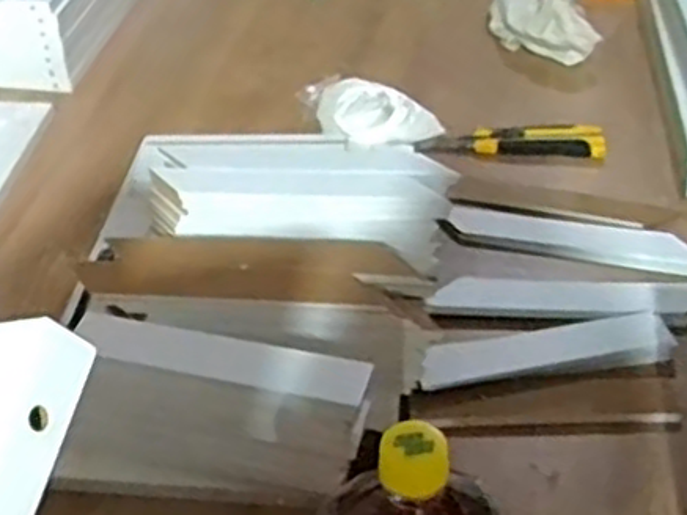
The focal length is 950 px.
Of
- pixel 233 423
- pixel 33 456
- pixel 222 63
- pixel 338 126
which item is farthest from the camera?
pixel 222 63

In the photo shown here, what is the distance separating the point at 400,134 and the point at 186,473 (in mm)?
448

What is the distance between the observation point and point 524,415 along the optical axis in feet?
2.271

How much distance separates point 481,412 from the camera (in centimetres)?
69.2

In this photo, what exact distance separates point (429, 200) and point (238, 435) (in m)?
0.270

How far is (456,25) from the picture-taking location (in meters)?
1.175

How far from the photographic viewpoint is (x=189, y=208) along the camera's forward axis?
0.772 metres

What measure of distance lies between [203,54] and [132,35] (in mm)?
126

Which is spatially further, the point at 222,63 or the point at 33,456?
the point at 222,63

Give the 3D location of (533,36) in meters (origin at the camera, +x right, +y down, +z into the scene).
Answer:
(0.215, -0.250, 1.085)

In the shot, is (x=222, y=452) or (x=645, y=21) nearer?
(x=222, y=452)

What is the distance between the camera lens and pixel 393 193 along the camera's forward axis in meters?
0.762

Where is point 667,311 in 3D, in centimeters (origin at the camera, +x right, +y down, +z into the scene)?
(25.4, 4.3, 75.8)

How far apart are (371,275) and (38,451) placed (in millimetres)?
493

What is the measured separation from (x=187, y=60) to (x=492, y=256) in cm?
46.5

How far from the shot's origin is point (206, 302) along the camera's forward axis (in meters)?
0.674

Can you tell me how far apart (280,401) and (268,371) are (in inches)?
0.81

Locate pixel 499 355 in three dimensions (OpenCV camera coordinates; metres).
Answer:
(0.115, 0.073, 0.710)

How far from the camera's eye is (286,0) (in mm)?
1236

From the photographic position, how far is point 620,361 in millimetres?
720

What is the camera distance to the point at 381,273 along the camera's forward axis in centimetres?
67.8

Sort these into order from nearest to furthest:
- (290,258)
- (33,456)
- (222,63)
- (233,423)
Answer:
(33,456) → (233,423) → (290,258) → (222,63)

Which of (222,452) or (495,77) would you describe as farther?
(495,77)
